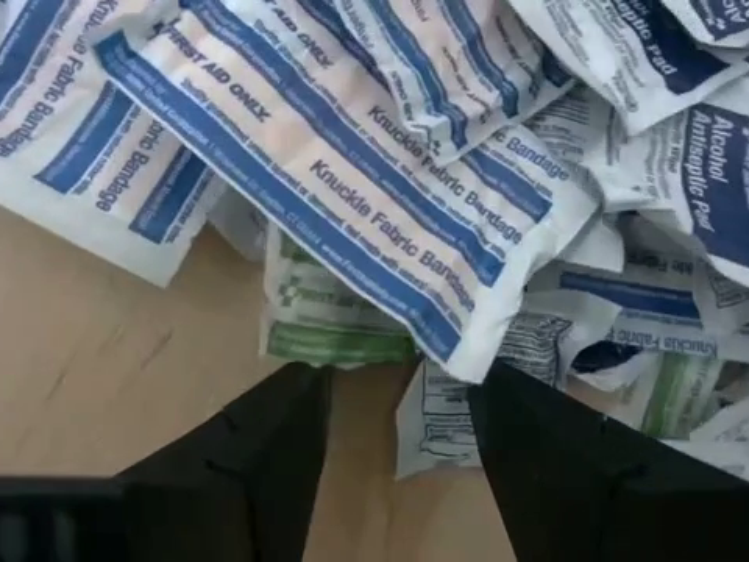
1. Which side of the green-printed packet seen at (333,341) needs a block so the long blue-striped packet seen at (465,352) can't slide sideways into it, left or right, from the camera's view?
right
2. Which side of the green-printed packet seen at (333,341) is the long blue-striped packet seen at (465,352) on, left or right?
right
